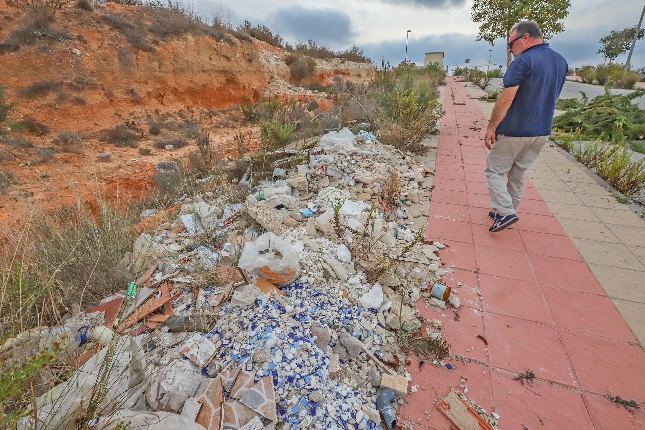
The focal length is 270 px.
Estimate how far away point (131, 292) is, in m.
1.94
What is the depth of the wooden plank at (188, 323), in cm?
169.1
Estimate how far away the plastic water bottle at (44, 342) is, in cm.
141.8
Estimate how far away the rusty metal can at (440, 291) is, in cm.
215.6
